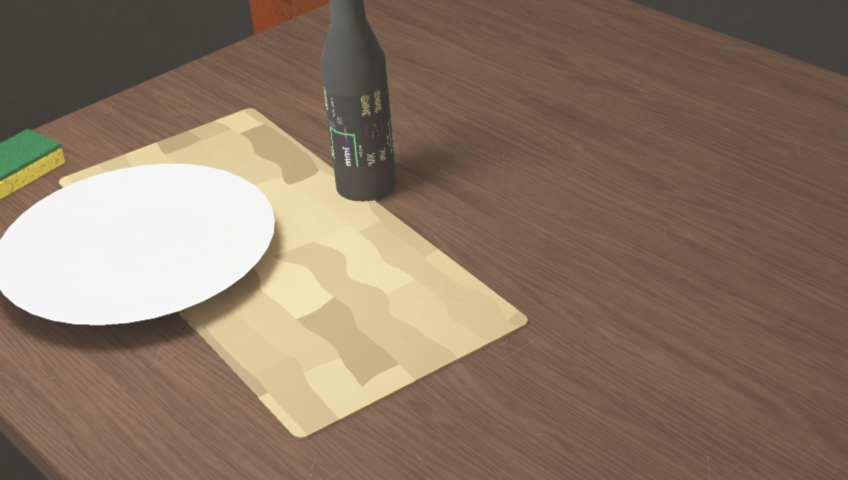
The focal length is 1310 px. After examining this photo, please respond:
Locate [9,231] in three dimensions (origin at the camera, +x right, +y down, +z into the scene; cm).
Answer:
(-38.5, -0.8, 121.3)

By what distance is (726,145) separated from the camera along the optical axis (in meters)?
1.30

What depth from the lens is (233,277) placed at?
44.61 inches

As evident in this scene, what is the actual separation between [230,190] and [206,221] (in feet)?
0.13

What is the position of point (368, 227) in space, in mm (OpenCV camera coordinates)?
(-52, -12, 1221)

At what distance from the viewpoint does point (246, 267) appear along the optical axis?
3.748ft

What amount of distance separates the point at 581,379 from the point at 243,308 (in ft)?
0.99

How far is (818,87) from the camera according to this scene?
1.39 meters

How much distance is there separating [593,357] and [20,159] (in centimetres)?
63.4

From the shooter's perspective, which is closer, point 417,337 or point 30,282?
point 417,337

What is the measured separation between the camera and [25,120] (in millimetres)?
3223

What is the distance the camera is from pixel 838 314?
1075 millimetres

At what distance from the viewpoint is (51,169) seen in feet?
4.42

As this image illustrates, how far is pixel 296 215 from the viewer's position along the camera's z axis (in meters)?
1.25

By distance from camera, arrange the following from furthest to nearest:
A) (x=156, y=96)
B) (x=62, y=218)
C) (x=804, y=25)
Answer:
1. (x=804, y=25)
2. (x=156, y=96)
3. (x=62, y=218)

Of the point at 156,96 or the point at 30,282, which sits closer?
the point at 30,282

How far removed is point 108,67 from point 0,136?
38.9 centimetres

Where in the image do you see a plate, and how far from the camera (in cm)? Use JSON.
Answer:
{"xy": [134, 244], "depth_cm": 121.6}
